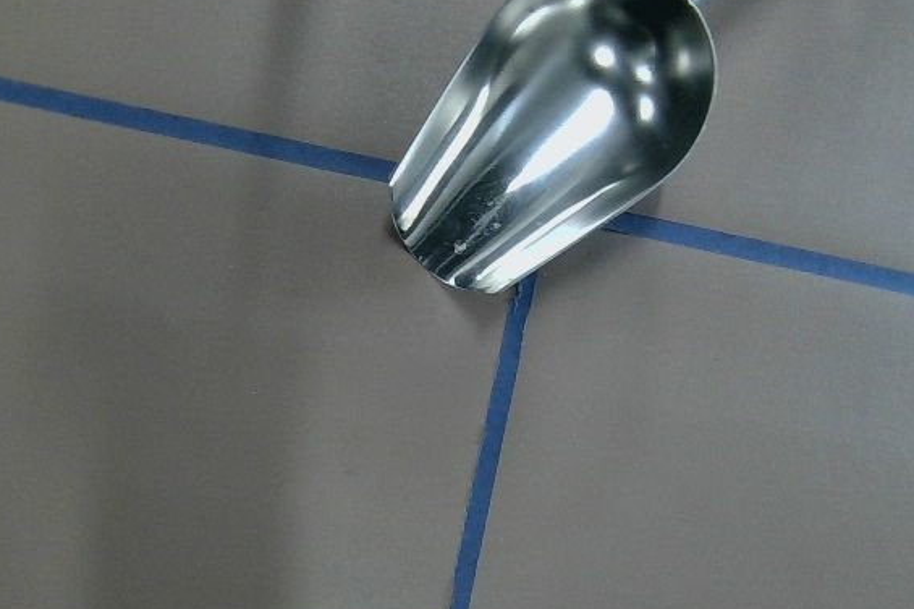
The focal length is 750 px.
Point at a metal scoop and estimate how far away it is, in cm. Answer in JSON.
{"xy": [581, 94], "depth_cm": 31.5}
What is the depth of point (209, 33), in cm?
33.3
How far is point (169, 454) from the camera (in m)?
0.342
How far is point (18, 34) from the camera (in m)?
0.328
